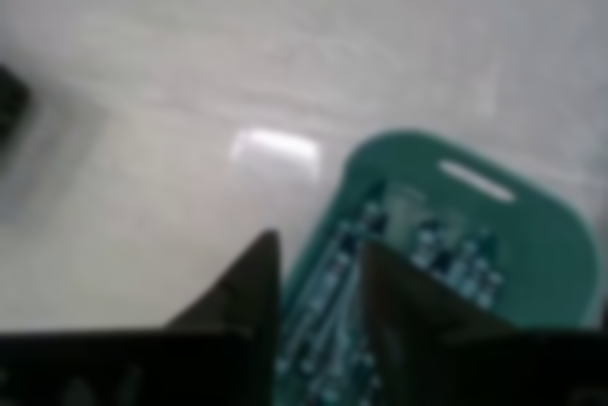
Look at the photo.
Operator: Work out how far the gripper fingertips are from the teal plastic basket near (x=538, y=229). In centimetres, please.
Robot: About 11.1 cm.
